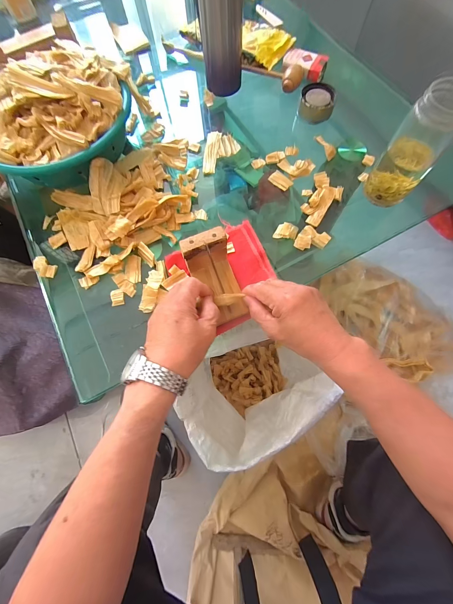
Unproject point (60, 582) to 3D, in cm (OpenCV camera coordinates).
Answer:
(-12.1, 20.5, 18.0)

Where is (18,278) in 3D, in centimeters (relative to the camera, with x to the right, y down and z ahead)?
(-59.0, -6.5, 70.0)

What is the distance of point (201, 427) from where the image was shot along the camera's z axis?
0.476 m

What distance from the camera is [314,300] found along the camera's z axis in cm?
29.0

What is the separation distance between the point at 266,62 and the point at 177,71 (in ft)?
0.896

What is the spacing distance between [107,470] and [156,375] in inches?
3.32

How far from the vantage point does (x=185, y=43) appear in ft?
1.860

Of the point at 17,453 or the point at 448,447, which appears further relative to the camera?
the point at 17,453

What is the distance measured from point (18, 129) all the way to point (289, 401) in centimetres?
63.6

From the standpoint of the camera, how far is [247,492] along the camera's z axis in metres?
0.582

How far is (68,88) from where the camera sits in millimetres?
370

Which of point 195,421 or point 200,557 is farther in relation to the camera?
point 200,557

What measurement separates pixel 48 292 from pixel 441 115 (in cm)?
58.8

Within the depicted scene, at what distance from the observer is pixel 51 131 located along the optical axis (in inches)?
14.55

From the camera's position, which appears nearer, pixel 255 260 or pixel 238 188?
pixel 255 260

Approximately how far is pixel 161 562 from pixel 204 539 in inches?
4.93

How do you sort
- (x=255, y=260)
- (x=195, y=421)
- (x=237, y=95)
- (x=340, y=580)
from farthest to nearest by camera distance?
(x=237, y=95) → (x=340, y=580) → (x=195, y=421) → (x=255, y=260)

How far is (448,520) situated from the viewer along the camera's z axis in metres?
0.236

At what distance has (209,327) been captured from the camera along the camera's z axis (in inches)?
11.10

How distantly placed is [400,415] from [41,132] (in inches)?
23.58

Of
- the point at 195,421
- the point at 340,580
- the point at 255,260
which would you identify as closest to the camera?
the point at 255,260

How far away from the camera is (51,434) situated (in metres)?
0.703

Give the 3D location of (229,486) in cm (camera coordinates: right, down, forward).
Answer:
(0.9, 46.1, 61.7)
